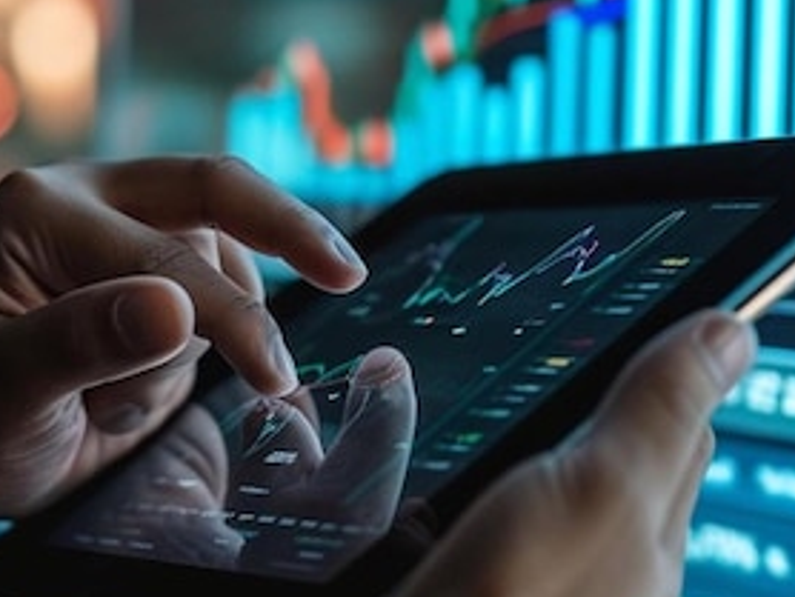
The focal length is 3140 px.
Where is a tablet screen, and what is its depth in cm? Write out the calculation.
Position in the image: (378, 421)
Edges: (58, 547), (767, 204)
Span in the image = sqrt((767 - 58)**2 + (547 - 204)**2) = 788 px
Actual span ~ 24.3 cm
Distance = focal length * actual span / span in the image = 3140 * 24.3 / 788 = 96.8 cm
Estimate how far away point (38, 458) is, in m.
1.077
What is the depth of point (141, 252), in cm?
106.8
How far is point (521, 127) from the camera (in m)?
1.257
